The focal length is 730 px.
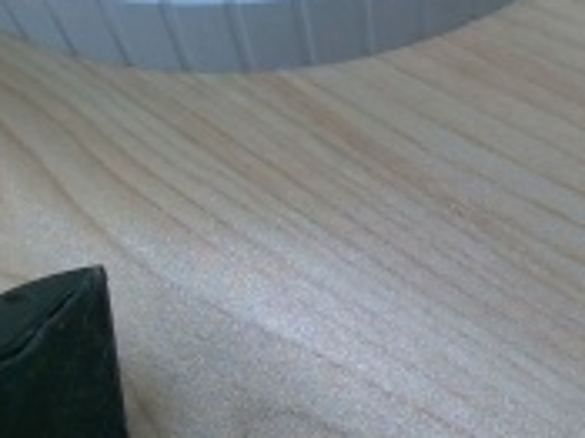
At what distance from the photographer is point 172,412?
99 millimetres

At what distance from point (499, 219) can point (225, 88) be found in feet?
0.17

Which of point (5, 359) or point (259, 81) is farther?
point (259, 81)

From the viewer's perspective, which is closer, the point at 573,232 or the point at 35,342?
the point at 35,342

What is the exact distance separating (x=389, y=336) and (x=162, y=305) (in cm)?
3.3

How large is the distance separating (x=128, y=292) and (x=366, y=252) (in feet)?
0.11

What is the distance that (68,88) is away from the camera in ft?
0.42

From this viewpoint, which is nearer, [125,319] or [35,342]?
[35,342]

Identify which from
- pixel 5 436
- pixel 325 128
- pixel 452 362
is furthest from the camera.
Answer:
pixel 325 128

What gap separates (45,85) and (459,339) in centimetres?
8.1

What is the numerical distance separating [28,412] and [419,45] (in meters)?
0.09

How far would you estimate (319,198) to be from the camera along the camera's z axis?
0.11 meters

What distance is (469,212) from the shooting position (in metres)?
0.11

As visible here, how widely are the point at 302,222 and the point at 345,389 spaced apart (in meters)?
0.03

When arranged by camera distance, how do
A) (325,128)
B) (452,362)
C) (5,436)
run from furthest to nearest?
(325,128), (452,362), (5,436)

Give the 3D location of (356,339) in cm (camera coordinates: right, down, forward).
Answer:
(0.9, 1.7, 10.0)

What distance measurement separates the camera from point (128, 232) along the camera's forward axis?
113mm

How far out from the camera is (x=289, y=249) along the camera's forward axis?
108 mm

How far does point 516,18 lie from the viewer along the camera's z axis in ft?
0.41

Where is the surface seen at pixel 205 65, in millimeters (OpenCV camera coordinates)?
(-14, -25, 125)

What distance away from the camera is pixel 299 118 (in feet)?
0.39

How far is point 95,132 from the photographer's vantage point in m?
0.12

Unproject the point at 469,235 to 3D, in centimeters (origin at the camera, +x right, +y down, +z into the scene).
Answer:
(2.6, 0.2, 10.5)
